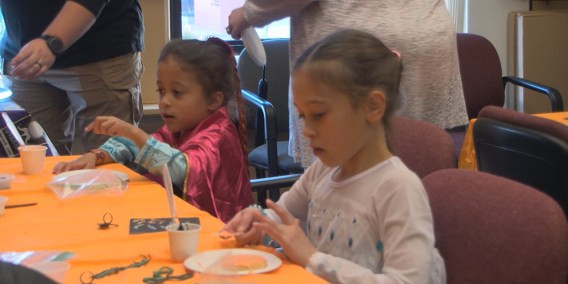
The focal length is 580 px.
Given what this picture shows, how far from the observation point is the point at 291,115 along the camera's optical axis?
1956 mm

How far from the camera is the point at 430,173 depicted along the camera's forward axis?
1458mm

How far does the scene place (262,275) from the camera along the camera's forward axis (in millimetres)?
920

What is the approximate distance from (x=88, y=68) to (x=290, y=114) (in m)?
0.89

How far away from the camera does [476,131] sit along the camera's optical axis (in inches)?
74.6

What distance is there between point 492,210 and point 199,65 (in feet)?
3.84

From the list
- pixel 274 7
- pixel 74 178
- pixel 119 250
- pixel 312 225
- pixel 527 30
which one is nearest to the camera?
pixel 119 250

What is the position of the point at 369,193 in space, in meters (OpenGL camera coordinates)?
(0.17, -0.10, -1.13)

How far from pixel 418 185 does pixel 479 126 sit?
2.93 ft

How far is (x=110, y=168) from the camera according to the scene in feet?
5.92

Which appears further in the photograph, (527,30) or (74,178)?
(527,30)

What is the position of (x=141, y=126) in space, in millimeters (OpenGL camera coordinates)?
(-986, 107, -4031)

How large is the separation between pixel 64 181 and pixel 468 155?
1.88m

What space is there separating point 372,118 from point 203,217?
1.36ft

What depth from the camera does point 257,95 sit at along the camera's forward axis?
11.6 ft

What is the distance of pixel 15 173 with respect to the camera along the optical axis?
1702mm

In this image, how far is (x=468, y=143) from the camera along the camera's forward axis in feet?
8.93

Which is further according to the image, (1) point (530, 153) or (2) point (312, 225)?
(1) point (530, 153)

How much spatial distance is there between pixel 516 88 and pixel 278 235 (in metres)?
3.67

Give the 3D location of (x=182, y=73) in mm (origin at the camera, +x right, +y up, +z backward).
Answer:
(-338, 228, -1938)

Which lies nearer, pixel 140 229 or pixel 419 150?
pixel 140 229

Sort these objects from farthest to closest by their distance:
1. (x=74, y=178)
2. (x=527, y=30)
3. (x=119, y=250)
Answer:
(x=527, y=30) → (x=74, y=178) → (x=119, y=250)

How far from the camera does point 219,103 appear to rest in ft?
6.67
